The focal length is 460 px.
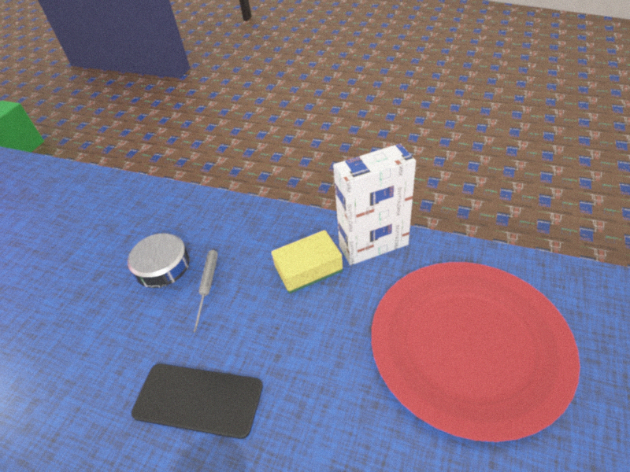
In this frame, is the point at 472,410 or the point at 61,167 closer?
the point at 472,410

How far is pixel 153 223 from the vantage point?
30.46 inches

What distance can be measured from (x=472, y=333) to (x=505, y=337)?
0.129ft

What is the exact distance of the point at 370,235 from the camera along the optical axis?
64.3cm

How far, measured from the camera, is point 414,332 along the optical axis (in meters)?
0.586

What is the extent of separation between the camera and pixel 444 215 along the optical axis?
1904 mm

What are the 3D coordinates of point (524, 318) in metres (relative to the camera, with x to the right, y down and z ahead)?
(0.266, 0.105, 0.581)

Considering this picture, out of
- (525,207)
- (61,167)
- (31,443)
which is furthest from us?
(525,207)

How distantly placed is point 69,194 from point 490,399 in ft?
2.540

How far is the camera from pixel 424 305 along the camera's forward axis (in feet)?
2.002

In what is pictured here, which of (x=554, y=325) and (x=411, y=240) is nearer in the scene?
(x=554, y=325)

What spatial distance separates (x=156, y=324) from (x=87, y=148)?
2187 millimetres

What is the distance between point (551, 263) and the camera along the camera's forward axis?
2.111 ft

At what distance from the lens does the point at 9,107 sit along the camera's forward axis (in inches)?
92.88

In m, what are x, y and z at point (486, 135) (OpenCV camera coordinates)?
(0.838, -0.491, 2.240)

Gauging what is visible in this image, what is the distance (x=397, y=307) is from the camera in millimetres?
604

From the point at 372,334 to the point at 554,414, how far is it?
0.215 meters

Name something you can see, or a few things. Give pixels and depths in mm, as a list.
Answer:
- sponge (307, 261): 636 mm
- box (374, 202): 599 mm
- screwdriver (206, 279): 662 mm
- phone (198, 400): 546 mm
